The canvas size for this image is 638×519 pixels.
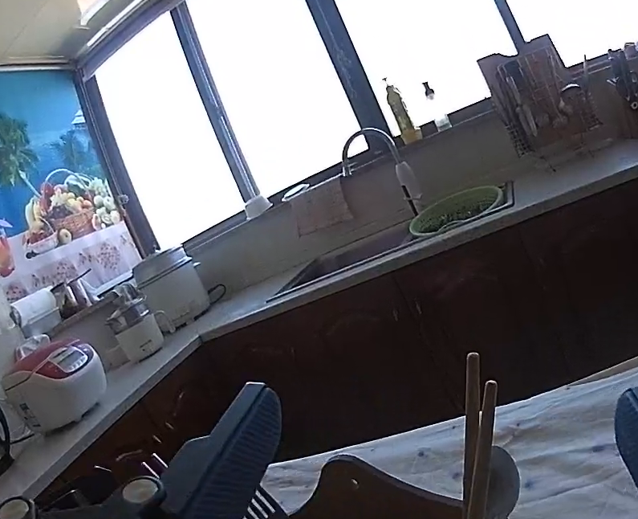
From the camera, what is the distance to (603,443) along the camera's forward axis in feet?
1.19

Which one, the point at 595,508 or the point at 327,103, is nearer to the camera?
the point at 595,508

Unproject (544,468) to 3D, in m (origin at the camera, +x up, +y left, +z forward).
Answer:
(-0.191, -0.193, 0.382)

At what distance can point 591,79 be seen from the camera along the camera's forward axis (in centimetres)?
131.1

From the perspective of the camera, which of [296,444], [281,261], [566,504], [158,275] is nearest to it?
[566,504]

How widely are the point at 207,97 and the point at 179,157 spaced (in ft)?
1.08

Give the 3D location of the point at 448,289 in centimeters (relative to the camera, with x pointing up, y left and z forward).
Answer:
(-8.0, -34.0, 127.7)

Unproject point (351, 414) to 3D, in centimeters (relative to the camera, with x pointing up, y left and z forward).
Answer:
(-48.6, -8.8, 151.3)

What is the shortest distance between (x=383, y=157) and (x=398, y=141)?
0.311 ft

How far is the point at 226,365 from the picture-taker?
5.337 ft

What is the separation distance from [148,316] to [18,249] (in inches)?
27.86

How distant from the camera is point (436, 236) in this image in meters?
1.29

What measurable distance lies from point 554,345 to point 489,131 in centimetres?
80.3

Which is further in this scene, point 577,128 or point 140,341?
point 140,341

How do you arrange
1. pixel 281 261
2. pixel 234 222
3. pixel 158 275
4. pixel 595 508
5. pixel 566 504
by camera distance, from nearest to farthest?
pixel 595 508 < pixel 566 504 < pixel 158 275 < pixel 281 261 < pixel 234 222

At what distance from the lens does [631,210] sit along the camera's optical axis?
3.399 ft

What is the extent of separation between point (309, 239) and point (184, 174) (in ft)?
2.65

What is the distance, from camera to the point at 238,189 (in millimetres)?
2268

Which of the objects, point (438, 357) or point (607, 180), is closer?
point (607, 180)

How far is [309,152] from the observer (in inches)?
83.37

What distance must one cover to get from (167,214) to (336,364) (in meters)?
1.41

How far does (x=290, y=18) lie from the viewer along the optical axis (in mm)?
1978

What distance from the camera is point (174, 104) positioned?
7.490ft
